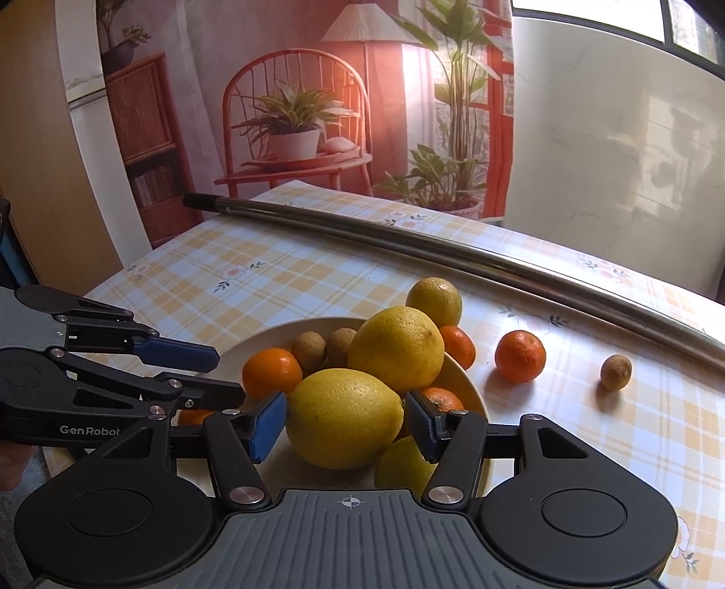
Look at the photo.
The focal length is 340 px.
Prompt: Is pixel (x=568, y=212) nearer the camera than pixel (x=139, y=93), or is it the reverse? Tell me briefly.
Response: That would be pixel (x=139, y=93).

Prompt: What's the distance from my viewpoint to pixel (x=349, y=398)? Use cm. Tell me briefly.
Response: It's 14.3cm away.

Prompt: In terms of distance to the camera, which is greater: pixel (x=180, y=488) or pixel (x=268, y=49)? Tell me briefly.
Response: It's pixel (x=268, y=49).

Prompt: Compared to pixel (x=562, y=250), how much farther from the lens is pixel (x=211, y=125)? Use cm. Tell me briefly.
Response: By about 41.5cm.

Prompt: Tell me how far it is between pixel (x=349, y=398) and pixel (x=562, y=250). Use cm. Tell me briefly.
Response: Looks like 37.5cm.

